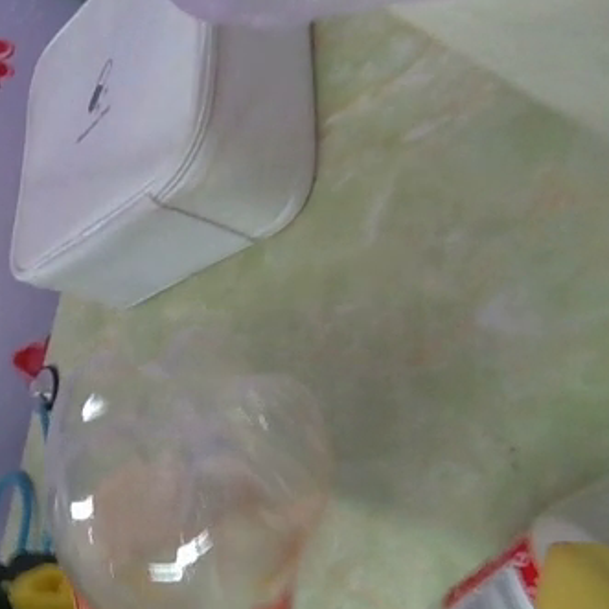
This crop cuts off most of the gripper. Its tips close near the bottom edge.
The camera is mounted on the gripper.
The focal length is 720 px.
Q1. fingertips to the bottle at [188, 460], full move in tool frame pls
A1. The gripper should go 0.3 inches to the left, 1.1 inches down and 2.5 inches forward.

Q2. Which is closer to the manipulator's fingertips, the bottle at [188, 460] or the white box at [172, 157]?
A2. The bottle is the nearer one.

